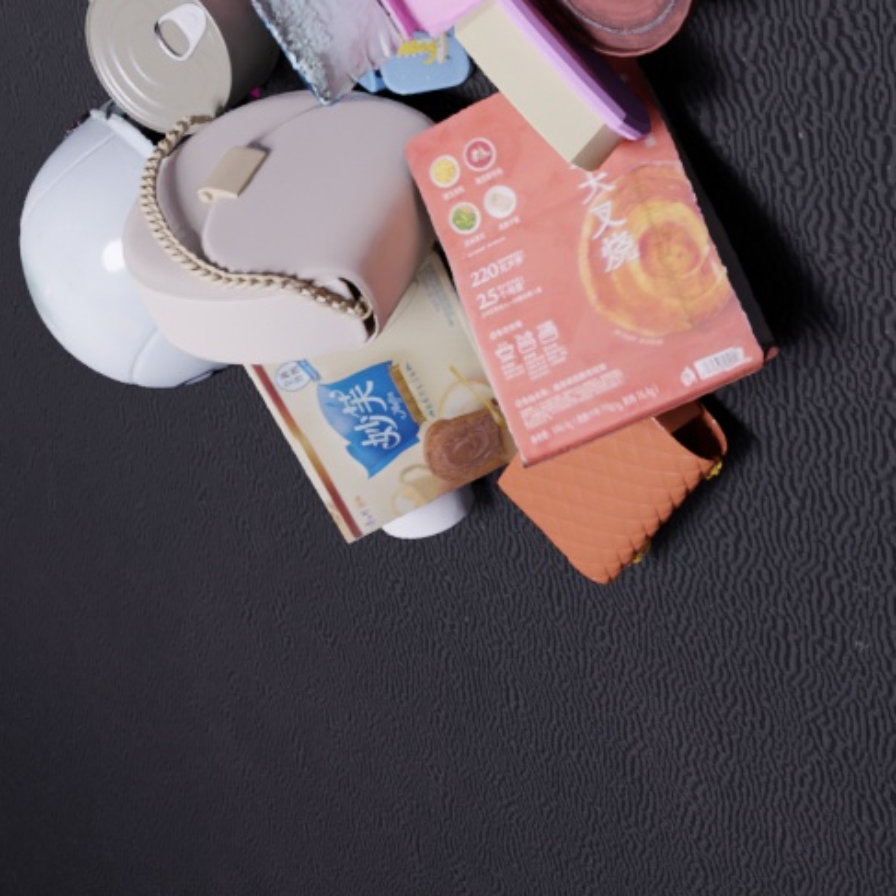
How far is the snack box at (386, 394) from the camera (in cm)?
120.7
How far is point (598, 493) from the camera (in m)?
1.141
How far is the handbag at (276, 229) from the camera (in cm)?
113.7
